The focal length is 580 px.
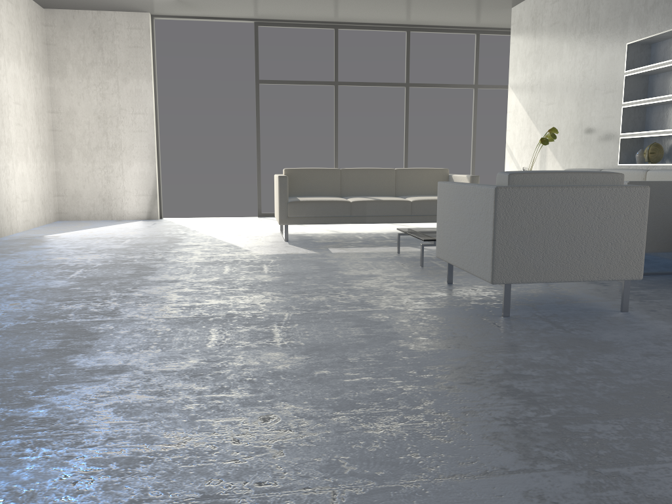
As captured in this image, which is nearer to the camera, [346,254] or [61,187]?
[346,254]

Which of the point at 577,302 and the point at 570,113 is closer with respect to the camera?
the point at 577,302

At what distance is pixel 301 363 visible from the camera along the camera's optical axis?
2.04 m

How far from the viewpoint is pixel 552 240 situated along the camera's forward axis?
2.62 meters

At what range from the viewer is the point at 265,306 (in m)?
2.85

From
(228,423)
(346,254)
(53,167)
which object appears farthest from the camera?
(53,167)

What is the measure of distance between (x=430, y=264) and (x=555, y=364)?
2.05m

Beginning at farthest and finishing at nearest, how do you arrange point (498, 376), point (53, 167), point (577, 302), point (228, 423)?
point (53, 167), point (577, 302), point (498, 376), point (228, 423)

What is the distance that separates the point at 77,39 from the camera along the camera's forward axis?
6.93m

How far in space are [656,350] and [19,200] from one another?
5.93 m

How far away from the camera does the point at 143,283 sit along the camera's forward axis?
3392 mm

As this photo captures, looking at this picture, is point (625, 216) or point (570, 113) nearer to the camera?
point (625, 216)

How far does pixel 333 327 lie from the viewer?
248 cm

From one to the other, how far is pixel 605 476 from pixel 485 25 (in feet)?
24.2

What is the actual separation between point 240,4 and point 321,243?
10.7ft

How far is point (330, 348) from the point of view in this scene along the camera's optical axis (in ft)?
7.23

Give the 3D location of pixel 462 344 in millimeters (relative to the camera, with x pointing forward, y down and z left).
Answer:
(2245, 358, -490)

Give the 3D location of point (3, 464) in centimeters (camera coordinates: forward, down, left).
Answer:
(134, 49, 77)

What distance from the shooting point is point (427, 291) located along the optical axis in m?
3.19

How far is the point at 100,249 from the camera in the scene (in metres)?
4.76

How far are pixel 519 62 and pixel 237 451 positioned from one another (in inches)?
248

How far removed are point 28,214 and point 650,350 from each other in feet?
19.9

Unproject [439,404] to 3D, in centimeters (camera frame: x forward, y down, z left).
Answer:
(169, 44, -30)
